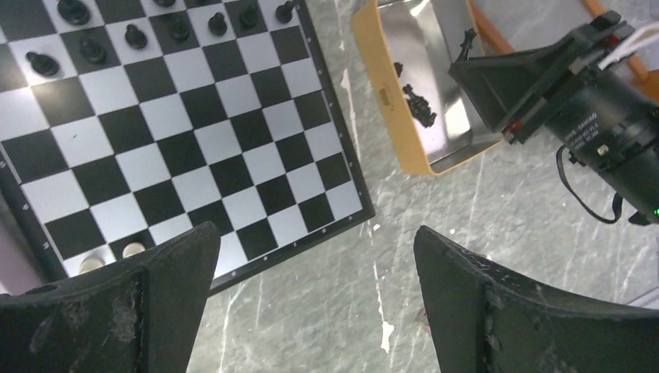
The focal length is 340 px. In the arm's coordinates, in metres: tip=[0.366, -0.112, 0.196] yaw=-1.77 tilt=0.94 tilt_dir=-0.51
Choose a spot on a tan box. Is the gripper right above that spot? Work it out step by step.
Tan box: at (408, 30)
Spot straight below the gripper: (248, 205)
Offset right in the picture ~ 0.179 m
Offset up in the picture ~ 0.197 m
Picture right, in the arm's axes = (cos(yaw), sin(yaw)) = (cos(-1.77), sin(-1.77)) = (-0.198, -0.980)
Picture up, in the arm's axes = (-sin(yaw), cos(yaw)) = (0.980, -0.198)
Move = offset right * picture right + offset up * picture up = 0.179 * (-0.198, -0.980) + 0.197 * (0.980, -0.198) = (0.158, -0.214) m
New position = tip + move = (0.366, -0.112) + (0.158, -0.214) = (0.524, -0.326) m
Distance to move = sqrt(0.158**2 + (-0.214)**2) = 0.266 m
Lined up (within 0.02 m)? 0.266 >= 0.02, so no
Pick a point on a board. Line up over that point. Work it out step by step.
Board: at (177, 136)
Spot straight below the gripper: (248, 205)
Offset right in the picture ~ -0.061 m
Offset up in the picture ~ 0.059 m
Picture right, in the arm's axes = (cos(yaw), sin(yaw)) = (cos(-1.77), sin(-1.77)) = (-0.198, -0.980)
Picture up, in the arm's axes = (-sin(yaw), cos(yaw)) = (0.980, -0.198)
Move = offset right * picture right + offset up * picture up = -0.061 * (-0.198, -0.980) + 0.059 * (0.980, -0.198) = (0.070, 0.048) m
New position = tip + move = (0.366, -0.112) + (0.070, 0.048) = (0.436, -0.064) m
Distance to move = sqrt(0.070**2 + 0.048**2) = 0.085 m
Lined up before the move (within 0.02 m)? 0.085 >= 0.02, so no
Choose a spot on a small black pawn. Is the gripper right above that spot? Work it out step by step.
Small black pawn: at (92, 50)
Spot straight below the gripper: (248, 205)
Offset right in the picture ~ -0.121 m
Offset up in the picture ~ 0.119 m
Picture right, in the arm's axes = (cos(yaw), sin(yaw)) = (cos(-1.77), sin(-1.77)) = (-0.198, -0.980)
Picture up, in the arm's axes = (-sin(yaw), cos(yaw)) = (0.980, -0.198)
Move = offset right * picture right + offset up * picture up = -0.121 * (-0.198, -0.980) + 0.119 * (0.980, -0.198) = (0.141, 0.095) m
New position = tip + move = (0.366, -0.112) + (0.141, 0.095) = (0.507, -0.017) m
Distance to move = sqrt(0.141**2 + 0.095**2) = 0.170 m
Lined up (within 0.02 m)? 0.170 >= 0.02, so no
